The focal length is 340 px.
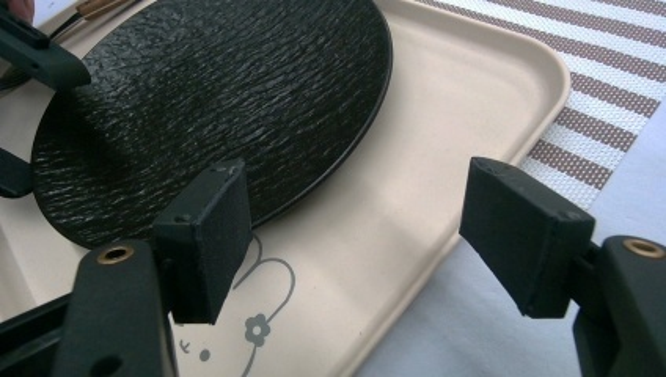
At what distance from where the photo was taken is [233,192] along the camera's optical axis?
8.7cm

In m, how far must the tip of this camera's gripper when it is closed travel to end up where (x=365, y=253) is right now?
0.038

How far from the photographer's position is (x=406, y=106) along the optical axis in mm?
178

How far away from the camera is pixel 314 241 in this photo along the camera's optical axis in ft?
0.496

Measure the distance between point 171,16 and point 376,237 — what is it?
222 millimetres

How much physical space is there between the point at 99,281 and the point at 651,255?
10.1 centimetres

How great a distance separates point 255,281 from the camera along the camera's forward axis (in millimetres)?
148

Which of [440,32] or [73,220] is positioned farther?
[440,32]

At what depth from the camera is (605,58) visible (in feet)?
0.553

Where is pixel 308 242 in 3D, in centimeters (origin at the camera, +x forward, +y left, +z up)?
(15.2, 1.1, -2.4)

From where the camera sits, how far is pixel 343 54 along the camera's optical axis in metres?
0.182

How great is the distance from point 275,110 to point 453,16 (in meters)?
0.113

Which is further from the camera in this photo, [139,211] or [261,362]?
[139,211]

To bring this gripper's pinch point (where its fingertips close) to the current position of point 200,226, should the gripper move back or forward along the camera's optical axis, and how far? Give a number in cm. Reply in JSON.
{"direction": "back", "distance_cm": 4.4}

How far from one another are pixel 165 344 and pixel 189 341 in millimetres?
106

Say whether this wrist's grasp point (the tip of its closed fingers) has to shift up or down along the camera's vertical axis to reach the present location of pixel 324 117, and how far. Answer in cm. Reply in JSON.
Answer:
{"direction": "up", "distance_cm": 4.1}

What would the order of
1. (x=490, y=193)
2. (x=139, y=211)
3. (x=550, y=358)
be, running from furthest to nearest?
1. (x=139, y=211)
2. (x=550, y=358)
3. (x=490, y=193)

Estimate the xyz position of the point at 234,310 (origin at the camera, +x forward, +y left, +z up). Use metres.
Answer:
(0.144, 0.041, -0.052)

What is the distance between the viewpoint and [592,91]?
16.1 centimetres

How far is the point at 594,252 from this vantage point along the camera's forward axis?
0.235ft

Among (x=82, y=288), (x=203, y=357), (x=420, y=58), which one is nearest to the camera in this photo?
(x=82, y=288)

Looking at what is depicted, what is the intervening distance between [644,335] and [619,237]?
0.025m

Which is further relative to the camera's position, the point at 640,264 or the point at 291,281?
the point at 291,281

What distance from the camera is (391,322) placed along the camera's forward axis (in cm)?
11.8

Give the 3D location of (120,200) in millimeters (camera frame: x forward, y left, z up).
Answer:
(169, 106, -6)

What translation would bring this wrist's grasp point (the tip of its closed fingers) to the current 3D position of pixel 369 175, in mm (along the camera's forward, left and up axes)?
(49, -9, 13)
